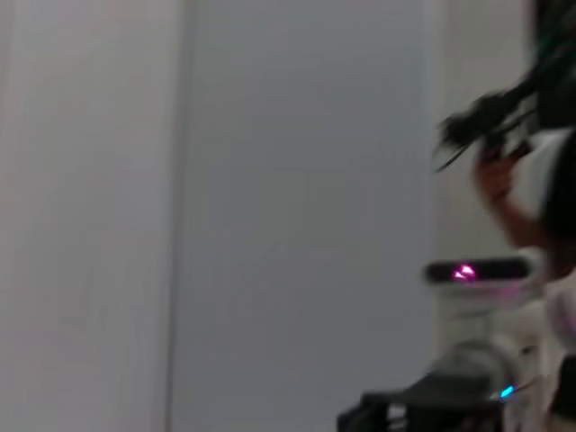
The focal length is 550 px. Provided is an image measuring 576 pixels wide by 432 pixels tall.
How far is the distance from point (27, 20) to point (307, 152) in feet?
1.159

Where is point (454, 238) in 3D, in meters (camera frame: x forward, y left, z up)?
(1.318, -0.413, -0.049)

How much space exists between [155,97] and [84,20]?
140 millimetres

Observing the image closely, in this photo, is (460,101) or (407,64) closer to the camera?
(407,64)

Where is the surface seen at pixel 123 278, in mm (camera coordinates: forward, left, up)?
(664, 191, -73)

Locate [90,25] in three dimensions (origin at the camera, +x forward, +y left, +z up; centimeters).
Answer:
(61.7, 21.3, 21.5)

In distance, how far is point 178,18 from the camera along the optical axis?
773mm

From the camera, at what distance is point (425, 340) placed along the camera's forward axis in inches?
26.53

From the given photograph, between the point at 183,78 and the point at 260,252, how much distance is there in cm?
26.7

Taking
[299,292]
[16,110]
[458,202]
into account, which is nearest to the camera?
[16,110]

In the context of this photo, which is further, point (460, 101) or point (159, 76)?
point (460, 101)

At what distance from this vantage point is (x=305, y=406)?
27.11 inches

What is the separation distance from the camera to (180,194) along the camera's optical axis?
75.2 centimetres

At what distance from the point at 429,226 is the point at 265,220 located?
21.1cm

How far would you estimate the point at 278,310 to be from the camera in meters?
0.708

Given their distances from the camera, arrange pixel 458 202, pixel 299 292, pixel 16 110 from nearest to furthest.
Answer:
pixel 16 110
pixel 299 292
pixel 458 202

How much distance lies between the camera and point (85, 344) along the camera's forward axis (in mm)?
604

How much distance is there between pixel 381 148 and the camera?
0.708 m

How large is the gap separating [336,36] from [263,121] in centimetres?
14.8

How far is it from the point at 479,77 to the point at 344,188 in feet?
2.884

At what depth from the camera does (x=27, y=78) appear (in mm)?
534

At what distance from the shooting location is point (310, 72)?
2.409 feet

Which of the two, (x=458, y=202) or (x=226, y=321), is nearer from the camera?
(x=226, y=321)
